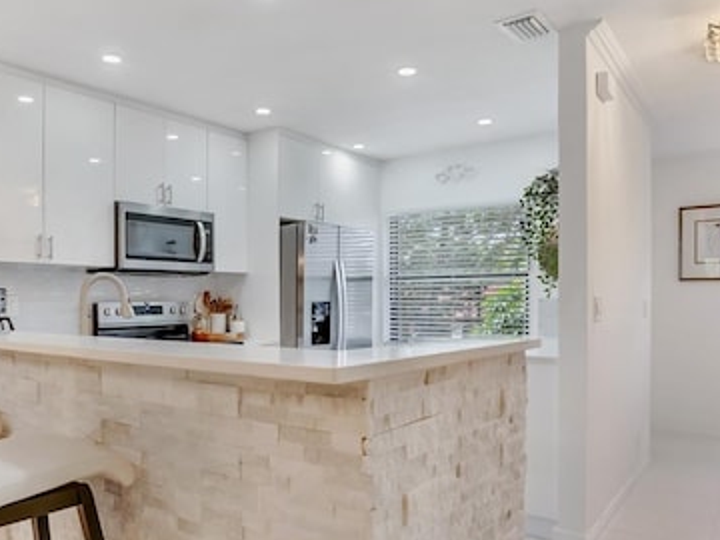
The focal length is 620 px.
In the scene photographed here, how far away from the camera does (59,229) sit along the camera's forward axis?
3.41 m

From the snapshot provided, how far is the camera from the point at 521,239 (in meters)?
5.06

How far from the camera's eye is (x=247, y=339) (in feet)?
15.1

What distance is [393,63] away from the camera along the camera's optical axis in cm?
337

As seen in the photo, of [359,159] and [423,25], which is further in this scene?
[359,159]

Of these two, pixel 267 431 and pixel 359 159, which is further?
pixel 359 159

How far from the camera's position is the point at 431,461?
4.90ft

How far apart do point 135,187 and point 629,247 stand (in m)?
3.06

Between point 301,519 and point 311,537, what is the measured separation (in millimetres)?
43

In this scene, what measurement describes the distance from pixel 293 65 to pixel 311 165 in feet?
5.20

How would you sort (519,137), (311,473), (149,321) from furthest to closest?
1. (519,137)
2. (149,321)
3. (311,473)

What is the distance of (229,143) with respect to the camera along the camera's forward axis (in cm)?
456

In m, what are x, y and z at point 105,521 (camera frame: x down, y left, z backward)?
(0.75, 0.76, -1.74)

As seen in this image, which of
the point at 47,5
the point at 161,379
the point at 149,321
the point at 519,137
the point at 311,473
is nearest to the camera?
the point at 311,473

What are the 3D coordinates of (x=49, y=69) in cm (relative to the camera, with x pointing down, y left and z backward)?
(-108, 168, -327)

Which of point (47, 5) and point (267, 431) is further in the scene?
point (47, 5)

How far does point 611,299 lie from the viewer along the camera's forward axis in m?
3.43

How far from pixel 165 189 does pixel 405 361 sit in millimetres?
3138

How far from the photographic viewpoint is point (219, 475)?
1.46 meters

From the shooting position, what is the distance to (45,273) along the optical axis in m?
3.63

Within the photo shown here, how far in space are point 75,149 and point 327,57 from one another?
5.07 ft

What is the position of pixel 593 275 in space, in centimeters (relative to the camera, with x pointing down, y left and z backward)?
(3, -109, -305)

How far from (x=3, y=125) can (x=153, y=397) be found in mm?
2302
